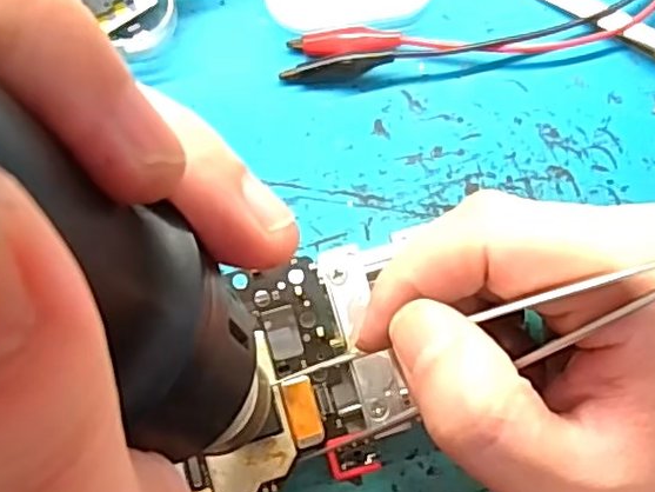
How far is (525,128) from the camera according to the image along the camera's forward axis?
258 mm

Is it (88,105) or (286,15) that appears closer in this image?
(88,105)

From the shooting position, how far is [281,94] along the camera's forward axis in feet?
0.843

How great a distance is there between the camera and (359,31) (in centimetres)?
25.5

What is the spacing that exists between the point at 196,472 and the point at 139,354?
13.3cm

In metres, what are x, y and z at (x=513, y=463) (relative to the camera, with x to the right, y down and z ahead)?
(0.038, 0.044, 0.147)

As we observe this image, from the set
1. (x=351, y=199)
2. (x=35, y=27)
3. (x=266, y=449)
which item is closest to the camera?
(x=35, y=27)

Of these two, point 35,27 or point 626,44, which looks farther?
point 626,44

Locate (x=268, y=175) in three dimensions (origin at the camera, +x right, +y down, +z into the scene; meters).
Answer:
(-0.020, -0.024, 0.251)

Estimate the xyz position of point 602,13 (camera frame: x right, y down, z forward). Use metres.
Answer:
(0.100, -0.084, 0.260)

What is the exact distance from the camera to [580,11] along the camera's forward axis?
26.1 centimetres

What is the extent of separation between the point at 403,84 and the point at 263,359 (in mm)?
112

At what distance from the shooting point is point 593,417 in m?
0.160

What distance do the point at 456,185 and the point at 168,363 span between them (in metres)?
0.178

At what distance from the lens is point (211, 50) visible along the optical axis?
25.7 cm

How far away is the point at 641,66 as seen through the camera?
261mm

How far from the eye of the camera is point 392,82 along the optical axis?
0.259 meters

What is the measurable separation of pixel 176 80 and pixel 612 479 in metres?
0.186

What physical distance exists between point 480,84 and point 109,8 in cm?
13.0

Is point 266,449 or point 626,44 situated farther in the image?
point 626,44

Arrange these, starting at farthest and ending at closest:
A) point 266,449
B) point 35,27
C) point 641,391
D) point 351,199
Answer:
1. point 351,199
2. point 266,449
3. point 641,391
4. point 35,27

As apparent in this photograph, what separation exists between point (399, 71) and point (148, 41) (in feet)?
0.290

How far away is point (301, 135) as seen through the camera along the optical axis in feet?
0.835
